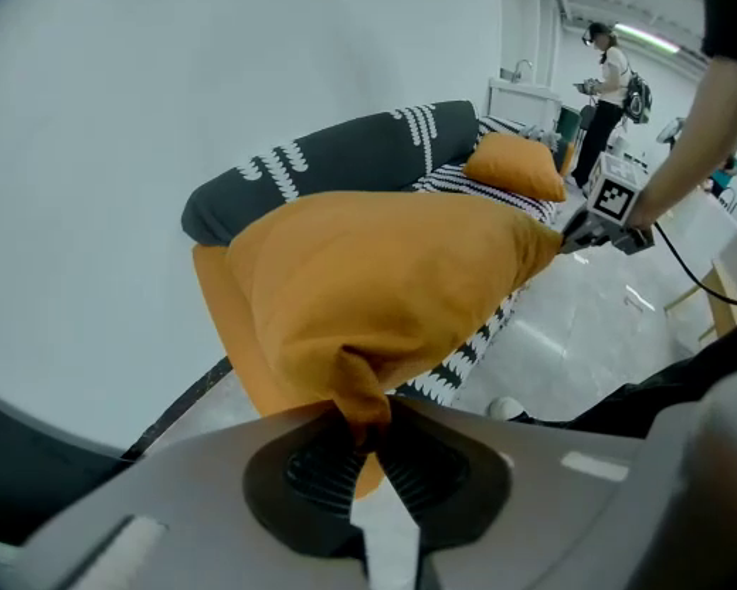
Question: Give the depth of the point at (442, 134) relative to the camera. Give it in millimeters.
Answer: 874 mm.

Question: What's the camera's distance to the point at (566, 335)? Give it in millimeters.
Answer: 730 mm.

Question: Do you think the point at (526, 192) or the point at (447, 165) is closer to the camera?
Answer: The point at (526, 192).

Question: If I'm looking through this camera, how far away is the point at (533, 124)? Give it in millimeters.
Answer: 1067 mm.

